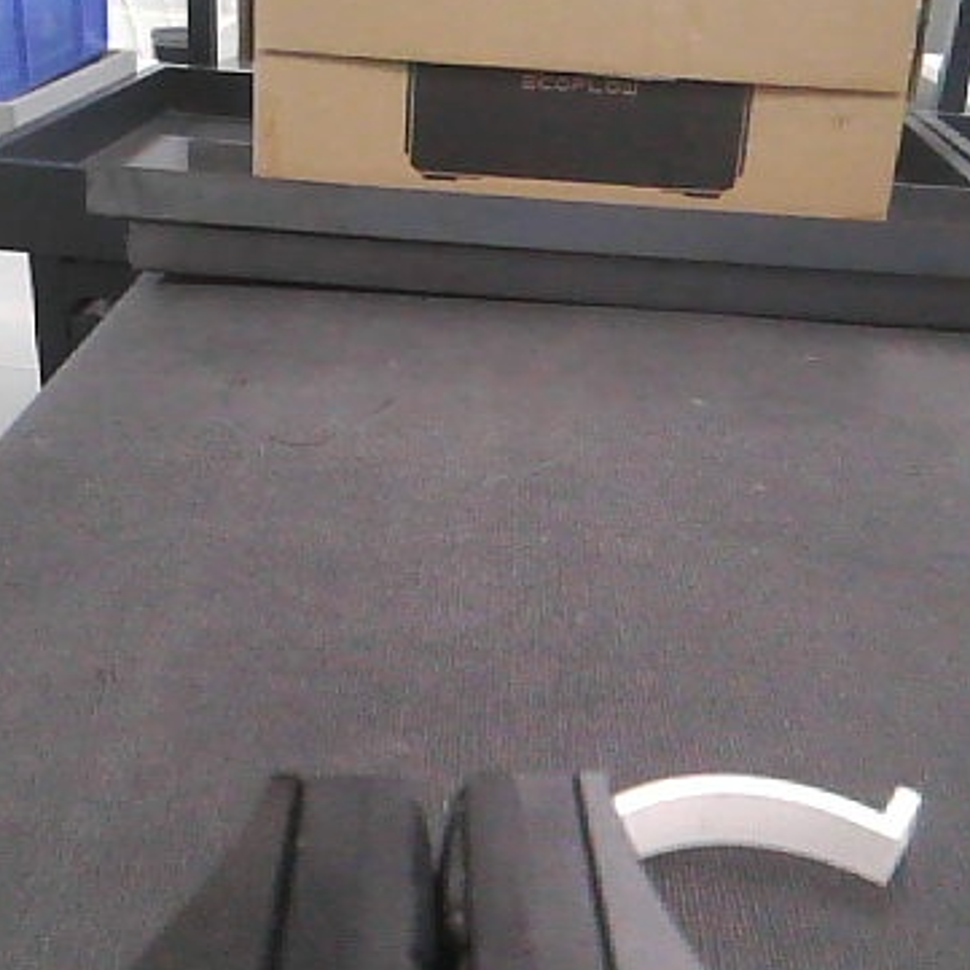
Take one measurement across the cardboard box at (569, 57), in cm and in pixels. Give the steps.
Physical size ≈ 45.0 cm
Endpoints: (256, 57), (912, 57)
Size in the image = 912 − 256 = 656 px
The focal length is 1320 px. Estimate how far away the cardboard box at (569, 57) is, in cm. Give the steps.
Depth = focal length × physical size ÷ size in the image = 1320 × 45.0 ÷ 656 = 90.5 cm
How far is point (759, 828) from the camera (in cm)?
47.1
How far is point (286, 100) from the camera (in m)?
0.944
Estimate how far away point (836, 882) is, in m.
0.459
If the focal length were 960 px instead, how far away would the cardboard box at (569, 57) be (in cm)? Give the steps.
Depth = focal length × physical size ÷ size in the image = 960 × 45.0 ÷ 656 = 65.9 cm
